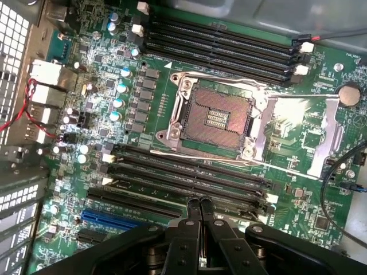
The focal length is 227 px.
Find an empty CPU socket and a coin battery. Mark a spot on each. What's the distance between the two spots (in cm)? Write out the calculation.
Empty CPU socket: at (218, 117), depth ≈ 21.1 cm
Coin battery: at (349, 95), depth ≈ 20.4 cm
Gap in the image plane ≈ 12.1 cm
Depth gap = 21.1 - 20.4 = 0.7 cm
Straight-line distance = √(gap in the image plane² + depth gap²) = √(12.1² + 0.7²) = 12.1 cm
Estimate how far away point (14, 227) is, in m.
0.18
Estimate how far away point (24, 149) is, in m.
0.19
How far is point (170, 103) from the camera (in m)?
0.21
